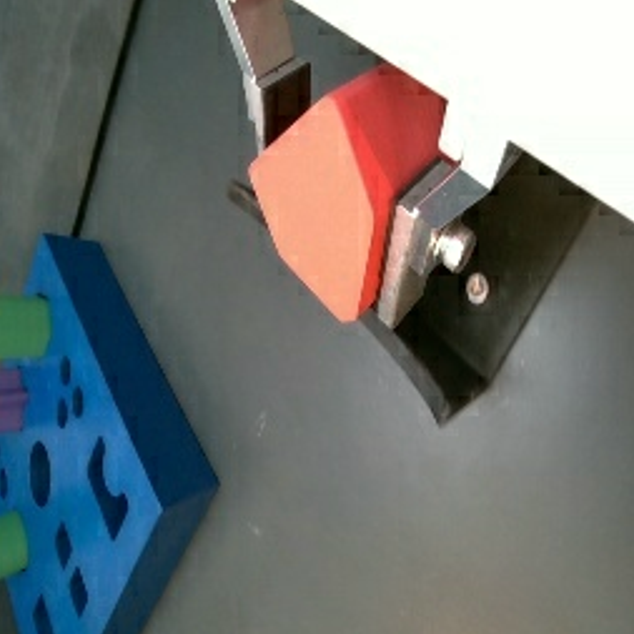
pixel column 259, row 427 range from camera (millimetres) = 265
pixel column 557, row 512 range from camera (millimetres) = 172
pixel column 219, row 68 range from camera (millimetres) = 292
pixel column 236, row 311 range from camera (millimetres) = 278
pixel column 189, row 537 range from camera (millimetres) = 296
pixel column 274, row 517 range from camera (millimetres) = 257
